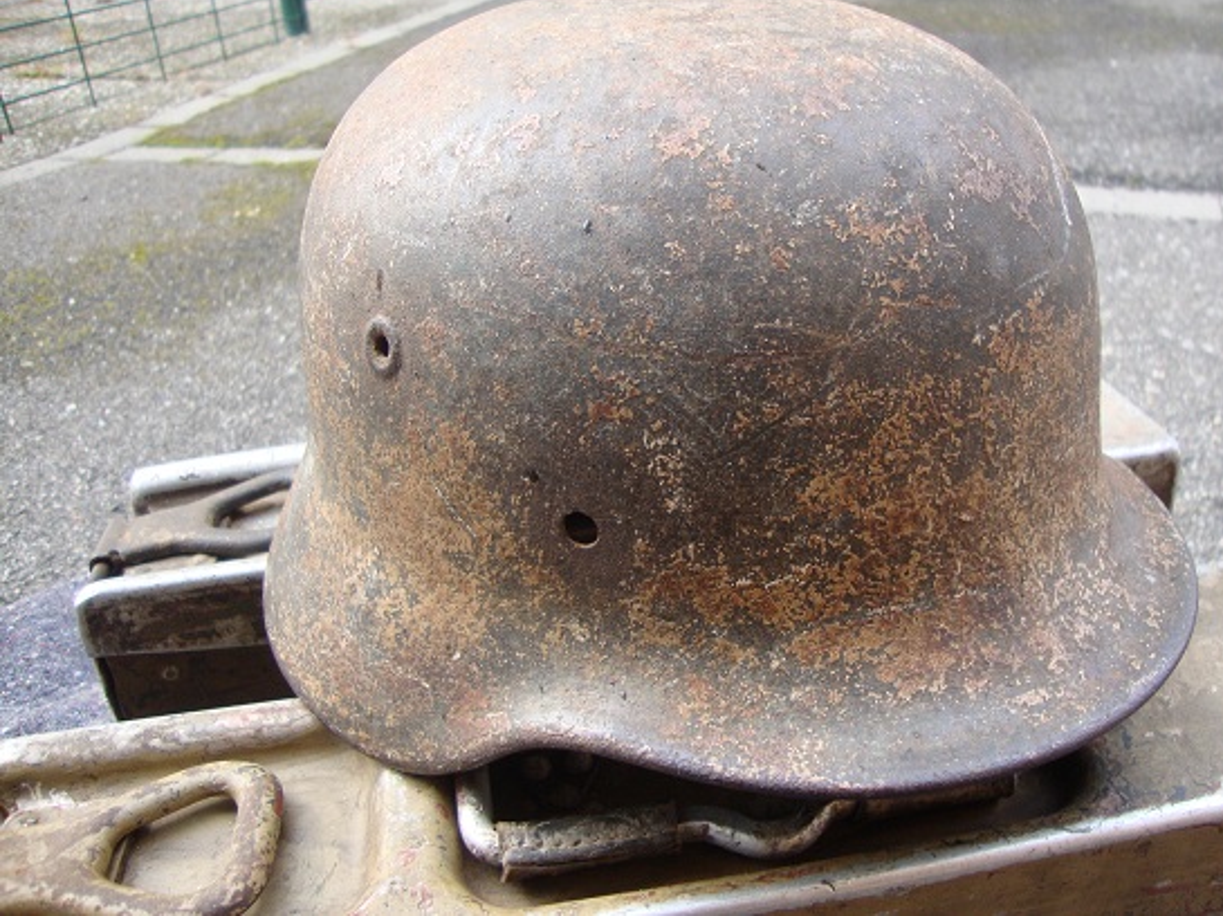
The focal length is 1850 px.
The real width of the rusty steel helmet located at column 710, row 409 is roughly 8.9 inches.
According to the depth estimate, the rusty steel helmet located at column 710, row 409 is 20.0 inches from the camera.
